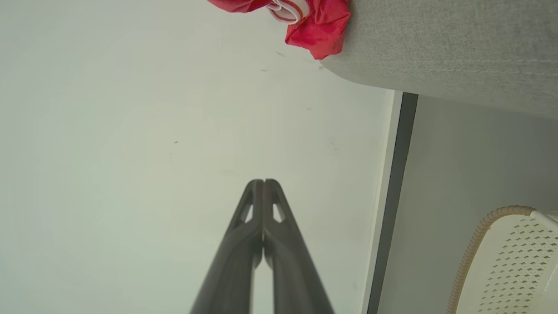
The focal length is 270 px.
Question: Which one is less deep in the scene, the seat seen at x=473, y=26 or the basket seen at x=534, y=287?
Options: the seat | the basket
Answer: the seat

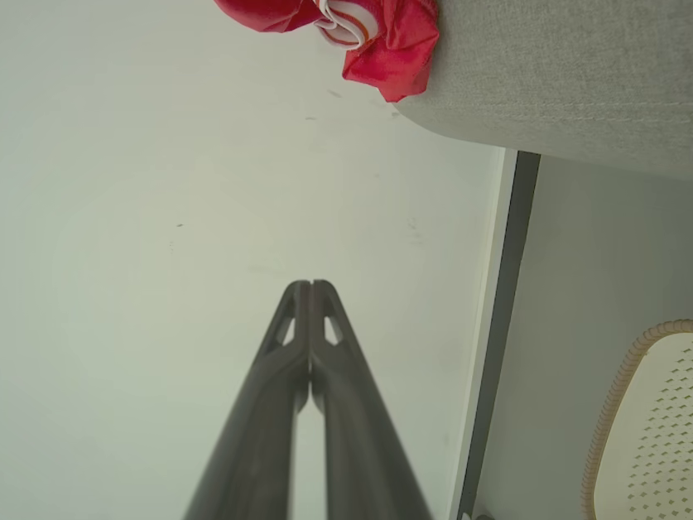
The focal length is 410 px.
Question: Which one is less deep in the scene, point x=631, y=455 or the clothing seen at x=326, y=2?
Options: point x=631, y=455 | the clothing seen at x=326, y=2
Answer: the clothing seen at x=326, y=2

